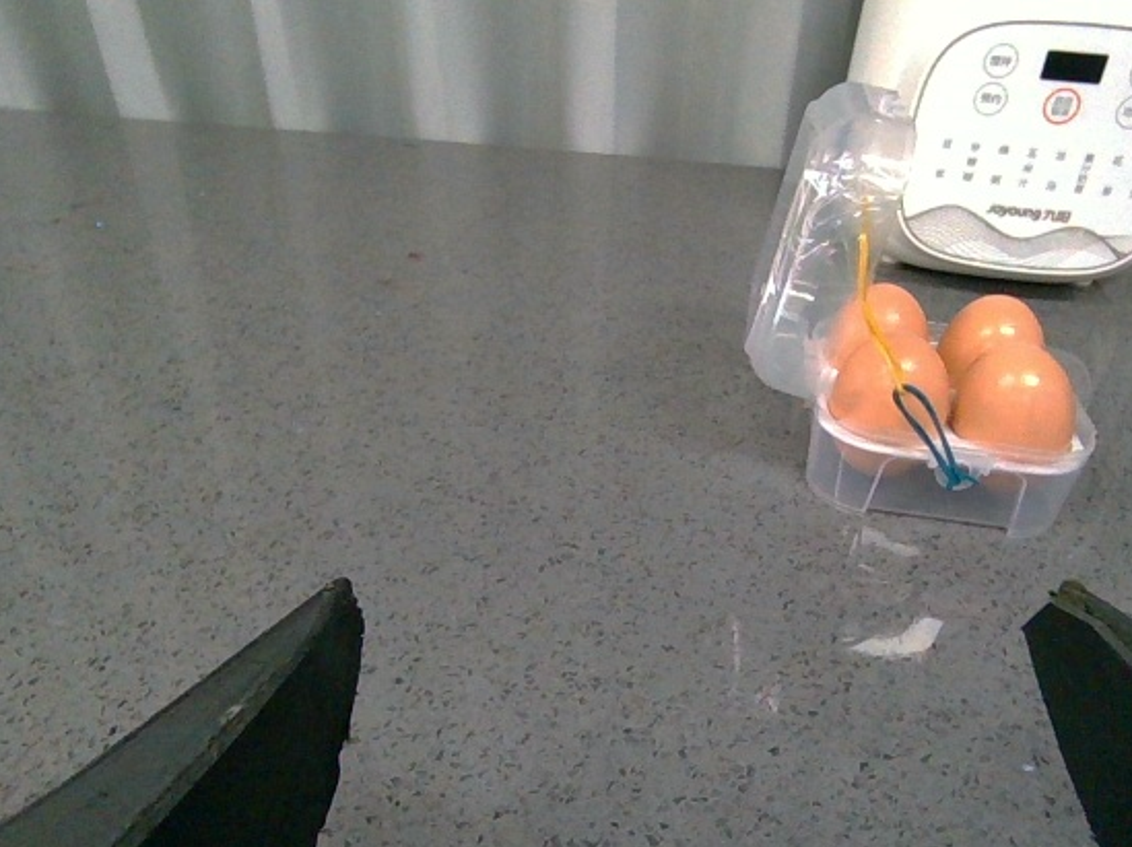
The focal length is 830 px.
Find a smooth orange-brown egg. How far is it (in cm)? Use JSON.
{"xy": [1015, 411], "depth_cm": 28.3}
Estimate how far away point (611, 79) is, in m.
0.727
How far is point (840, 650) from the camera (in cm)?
25.2
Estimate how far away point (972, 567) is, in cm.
28.7
